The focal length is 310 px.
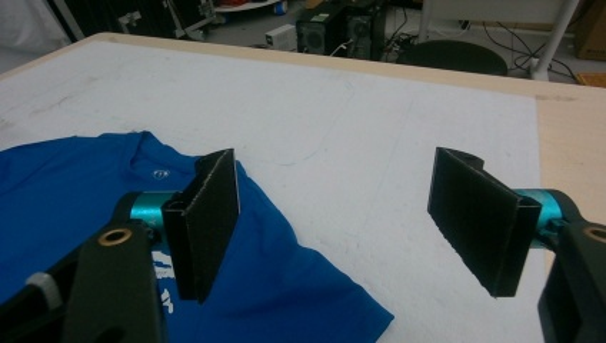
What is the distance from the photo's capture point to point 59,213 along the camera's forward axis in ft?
0.933

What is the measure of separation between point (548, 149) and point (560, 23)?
1.531 m

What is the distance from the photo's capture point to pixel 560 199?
0.244 ft

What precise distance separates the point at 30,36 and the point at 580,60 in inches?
110.91

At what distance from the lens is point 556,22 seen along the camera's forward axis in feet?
4.466

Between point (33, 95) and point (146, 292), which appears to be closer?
point (146, 292)

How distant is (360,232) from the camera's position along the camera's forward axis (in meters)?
0.240

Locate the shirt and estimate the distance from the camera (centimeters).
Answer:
(286,279), 20.2 centimeters

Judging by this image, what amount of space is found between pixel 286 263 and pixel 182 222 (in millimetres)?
148

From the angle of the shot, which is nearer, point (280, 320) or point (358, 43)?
point (280, 320)

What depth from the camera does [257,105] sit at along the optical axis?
1.283 ft

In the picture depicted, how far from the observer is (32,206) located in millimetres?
294

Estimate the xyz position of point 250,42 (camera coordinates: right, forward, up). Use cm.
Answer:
(-37.4, 224.0, 93.1)

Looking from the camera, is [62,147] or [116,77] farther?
[116,77]

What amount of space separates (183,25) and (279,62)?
198.6cm

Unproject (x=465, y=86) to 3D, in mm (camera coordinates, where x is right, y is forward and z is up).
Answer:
(199, 378, 103)

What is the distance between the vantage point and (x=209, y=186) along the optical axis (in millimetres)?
84

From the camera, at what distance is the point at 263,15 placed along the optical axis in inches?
105.20
